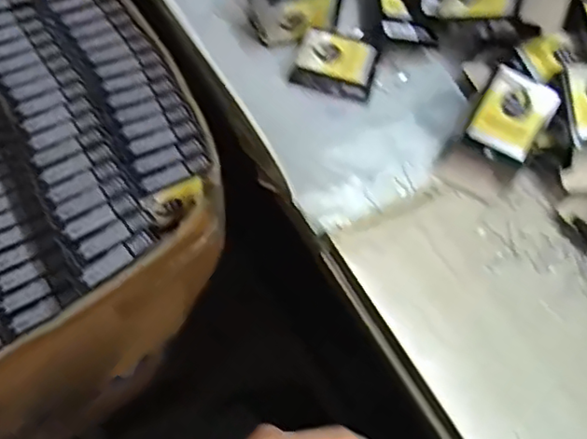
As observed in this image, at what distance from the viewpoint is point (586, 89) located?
0.490 metres

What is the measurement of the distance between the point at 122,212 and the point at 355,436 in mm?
263

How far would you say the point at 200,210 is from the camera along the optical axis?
0.501m

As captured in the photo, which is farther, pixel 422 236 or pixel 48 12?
pixel 48 12

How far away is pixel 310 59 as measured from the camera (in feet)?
1.727

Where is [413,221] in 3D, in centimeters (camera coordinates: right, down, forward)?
(9.5, 0.1, 48.0)

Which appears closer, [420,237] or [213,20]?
[420,237]

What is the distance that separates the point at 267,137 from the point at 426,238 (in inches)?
6.05

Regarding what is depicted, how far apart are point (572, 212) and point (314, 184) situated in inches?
7.97

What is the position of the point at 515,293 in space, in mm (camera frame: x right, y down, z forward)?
(167, 55, 461)

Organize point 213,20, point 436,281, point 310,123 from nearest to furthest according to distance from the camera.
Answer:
point 436,281 < point 310,123 < point 213,20

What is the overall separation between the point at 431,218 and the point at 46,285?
12.93 inches

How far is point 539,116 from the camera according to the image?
0.478 meters

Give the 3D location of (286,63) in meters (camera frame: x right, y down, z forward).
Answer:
(-0.006, -0.142, 0.549)

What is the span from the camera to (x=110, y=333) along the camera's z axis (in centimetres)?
53.3

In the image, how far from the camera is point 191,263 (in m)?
0.548

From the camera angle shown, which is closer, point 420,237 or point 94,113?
point 420,237

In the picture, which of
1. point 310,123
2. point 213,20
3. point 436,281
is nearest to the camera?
point 436,281

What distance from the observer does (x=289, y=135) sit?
0.510 metres

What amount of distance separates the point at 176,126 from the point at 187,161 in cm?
4.1

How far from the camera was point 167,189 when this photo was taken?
507 mm

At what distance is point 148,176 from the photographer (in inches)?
19.96

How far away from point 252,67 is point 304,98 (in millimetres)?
58
